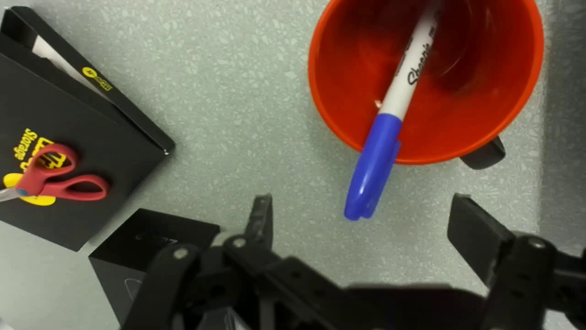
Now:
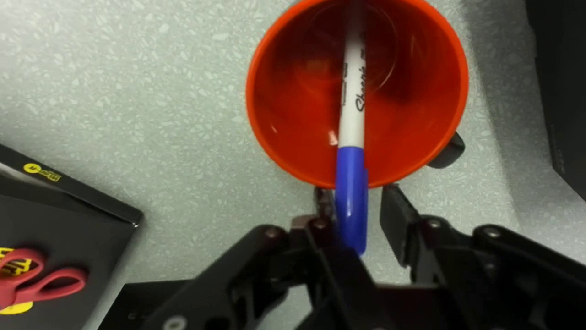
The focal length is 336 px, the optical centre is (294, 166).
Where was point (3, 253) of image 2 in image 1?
[44, 143]
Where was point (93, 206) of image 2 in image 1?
[133, 124]
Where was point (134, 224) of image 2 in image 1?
[165, 152]
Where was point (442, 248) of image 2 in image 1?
on the gripper
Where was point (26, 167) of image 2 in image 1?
[85, 69]
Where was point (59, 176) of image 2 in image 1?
[111, 87]
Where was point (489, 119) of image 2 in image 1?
[541, 139]
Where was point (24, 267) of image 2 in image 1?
[58, 163]
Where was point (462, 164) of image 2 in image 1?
[498, 179]
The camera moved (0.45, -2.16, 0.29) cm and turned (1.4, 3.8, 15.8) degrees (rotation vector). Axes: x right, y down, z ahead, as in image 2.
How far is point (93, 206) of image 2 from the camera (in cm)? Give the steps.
Same point in image 1: (133, 124)
Lens distortion: small
Without the rotation = (133, 124) rotated by (-1.4, -3.8, -15.8) degrees = (101, 181)
Parallax in y = 181 − 206 = -25 px
Pixels from centre = 181 − 166 = 15 px
Depth = (focal length × move down − pixels from centre × move ahead) / parallax = (336 × (-2.16) − 15 × 0.29) / (-25) = (-725.76 − 4.35) / (-25) = -730.11 / (-25) = 29.2 cm
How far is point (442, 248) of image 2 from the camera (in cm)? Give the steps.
Same point in image 1: it moves with the camera, so can't triangulate
Estimated depth ≈ 10.4 cm
